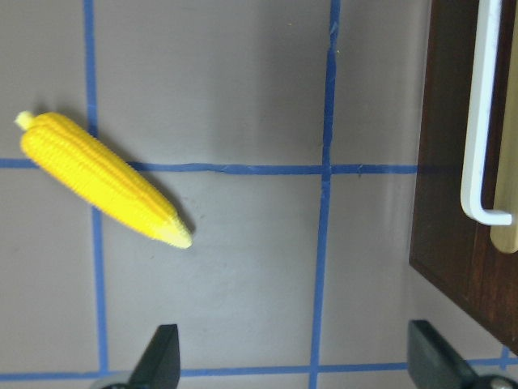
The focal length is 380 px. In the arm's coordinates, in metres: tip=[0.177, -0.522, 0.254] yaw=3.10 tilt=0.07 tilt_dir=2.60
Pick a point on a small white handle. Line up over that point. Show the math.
Small white handle: at (488, 23)
Going straight down, the gripper lands at: (260, 214)
Error right in the picture ≈ 0.139 m
Error up in the picture ≈ 0.151 m
Picture right, in the arm's axes = (cos(yaw), sin(yaw)) = (cos(3.10), sin(3.10)) = (-0.999, 0.042)
Picture up, in the arm's axes = (-sin(yaw), cos(yaw)) = (-0.042, -0.999)
Move = error right × picture right + error up × picture up = 0.139 × (-0.999, 0.042) + 0.151 × (-0.042, -0.999) = (-0.145, -0.145) m
Target = tip + move = (0.177, -0.522) + (-0.145, -0.145) = (0.032, -0.667) m
Distance to move = √((-0.145)² + (-0.145)²) = 0.205 m
Lined up already (within 0.02 m)? 0.205 ≥ 0.02, so no
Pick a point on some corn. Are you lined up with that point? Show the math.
Corn: at (54, 142)
Going straight down, the gripper lands at: (260, 214)
Error right in the picture ≈ -0.191 m
Error up in the picture ≈ 0.083 m
Picture right, in the arm's axes = (cos(yaw), sin(yaw)) = (cos(3.10), sin(3.10)) = (-0.999, 0.042)
Picture up, in the arm's axes = (-sin(yaw), cos(yaw)) = (-0.042, -0.999)
Move = error right × picture right + error up × picture up = -0.191 × (-0.999, 0.042) + 0.083 × (-0.042, -0.999) = (0.187, -0.091) m
Target = tip + move = (0.177, -0.522) + (0.187, -0.091) = (0.364, -0.613) m
Distance to move = √(0.187² + (-0.091)²) = 0.208 m
Lined up (within 0.02 m)? 0.208 ≥ 0.02, so no
